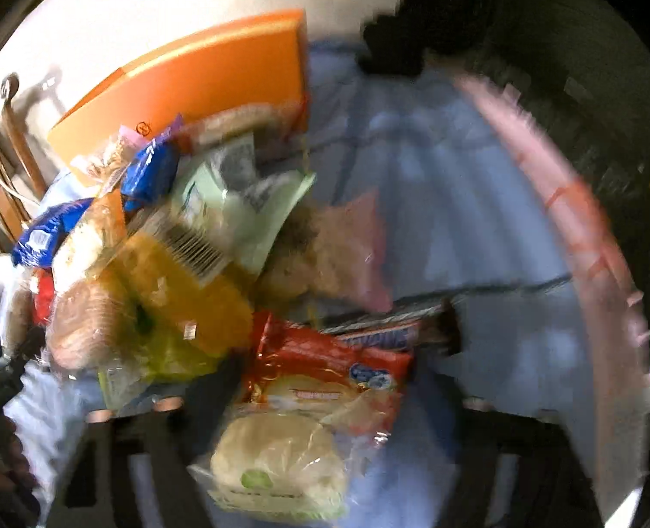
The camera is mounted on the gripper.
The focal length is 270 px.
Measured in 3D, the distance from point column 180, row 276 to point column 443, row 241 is 16.9 centimeters.
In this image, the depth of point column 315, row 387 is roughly 10.1 centimeters.
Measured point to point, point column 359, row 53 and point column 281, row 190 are 35.4 centimeters apart.
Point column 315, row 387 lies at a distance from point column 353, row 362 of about 1.9 centimeters.
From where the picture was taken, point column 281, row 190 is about 14.8 centimeters away.
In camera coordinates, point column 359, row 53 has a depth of 32.5 centimeters.
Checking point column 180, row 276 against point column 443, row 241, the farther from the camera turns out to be point column 443, row 241.
